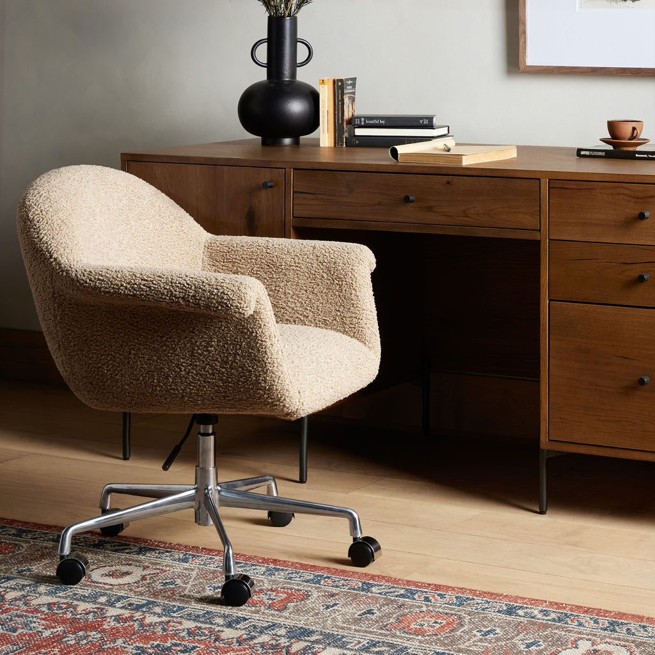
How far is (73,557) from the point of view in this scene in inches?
126

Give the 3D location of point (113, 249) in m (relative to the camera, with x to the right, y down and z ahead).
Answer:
(-0.41, -0.15, 3.54)

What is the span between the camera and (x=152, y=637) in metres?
2.89

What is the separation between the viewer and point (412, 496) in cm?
410

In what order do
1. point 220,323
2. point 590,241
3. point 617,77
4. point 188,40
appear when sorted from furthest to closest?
point 188,40, point 617,77, point 590,241, point 220,323

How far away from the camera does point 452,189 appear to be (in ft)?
12.5

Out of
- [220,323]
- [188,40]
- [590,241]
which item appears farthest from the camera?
[188,40]

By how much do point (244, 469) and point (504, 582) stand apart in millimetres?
1270

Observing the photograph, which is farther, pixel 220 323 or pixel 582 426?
pixel 582 426

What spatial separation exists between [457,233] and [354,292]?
0.34 m

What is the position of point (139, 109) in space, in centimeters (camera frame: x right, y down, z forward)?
(-57, -66, 556)

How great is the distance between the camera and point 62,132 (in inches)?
228

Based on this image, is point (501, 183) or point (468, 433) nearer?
point (501, 183)

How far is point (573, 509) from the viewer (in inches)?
157

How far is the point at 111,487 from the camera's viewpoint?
11.8ft

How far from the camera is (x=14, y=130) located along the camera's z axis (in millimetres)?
5914

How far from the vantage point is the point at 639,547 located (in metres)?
3.57

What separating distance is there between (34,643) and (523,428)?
2.23m

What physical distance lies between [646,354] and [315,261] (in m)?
0.68

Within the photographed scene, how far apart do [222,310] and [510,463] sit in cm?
181

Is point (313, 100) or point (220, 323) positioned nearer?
point (220, 323)

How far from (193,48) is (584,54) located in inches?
52.3

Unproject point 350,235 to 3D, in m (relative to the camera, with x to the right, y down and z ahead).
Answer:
(0.05, -0.22, 4.43)
